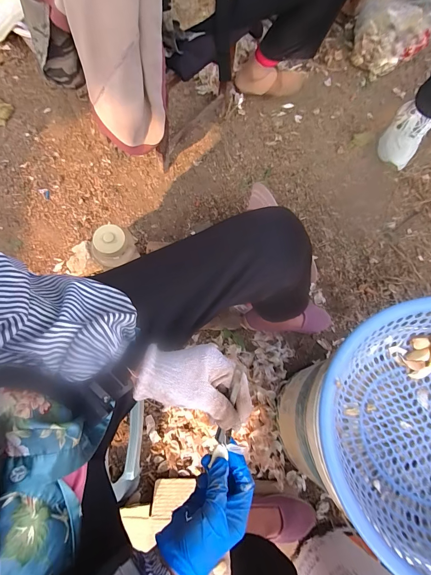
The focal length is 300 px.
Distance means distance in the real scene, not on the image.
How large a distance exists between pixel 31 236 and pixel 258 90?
34.09 inches

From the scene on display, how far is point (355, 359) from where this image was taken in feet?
1.60

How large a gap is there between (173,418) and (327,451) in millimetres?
432

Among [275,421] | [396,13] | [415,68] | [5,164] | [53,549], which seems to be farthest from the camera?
[415,68]

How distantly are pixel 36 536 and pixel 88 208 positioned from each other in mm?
803

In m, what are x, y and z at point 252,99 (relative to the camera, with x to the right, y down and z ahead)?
(0.121, -0.642, 1.048)

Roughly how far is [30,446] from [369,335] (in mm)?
429

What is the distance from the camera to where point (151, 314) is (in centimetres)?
37.0

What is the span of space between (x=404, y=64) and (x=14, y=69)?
1371 mm

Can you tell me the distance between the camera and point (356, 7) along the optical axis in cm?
115.7

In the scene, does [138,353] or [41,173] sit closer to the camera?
[138,353]

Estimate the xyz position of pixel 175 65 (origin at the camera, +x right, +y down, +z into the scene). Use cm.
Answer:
(-9.3, -49.7, 67.5)

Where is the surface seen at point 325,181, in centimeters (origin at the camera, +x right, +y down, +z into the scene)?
(34.3, -33.4, 98.6)

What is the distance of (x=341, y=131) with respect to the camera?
1.04 metres

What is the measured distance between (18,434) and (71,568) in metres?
0.17

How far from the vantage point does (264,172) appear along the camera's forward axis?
977mm

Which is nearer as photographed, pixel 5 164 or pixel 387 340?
pixel 387 340

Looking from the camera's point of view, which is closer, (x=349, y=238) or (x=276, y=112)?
(x=349, y=238)

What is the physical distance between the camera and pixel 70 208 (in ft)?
2.85

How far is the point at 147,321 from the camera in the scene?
0.37m

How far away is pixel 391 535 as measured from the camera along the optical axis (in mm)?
385

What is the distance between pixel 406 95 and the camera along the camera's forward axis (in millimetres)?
1098

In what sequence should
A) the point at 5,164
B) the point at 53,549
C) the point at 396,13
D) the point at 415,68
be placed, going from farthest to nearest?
the point at 415,68 > the point at 396,13 > the point at 5,164 > the point at 53,549
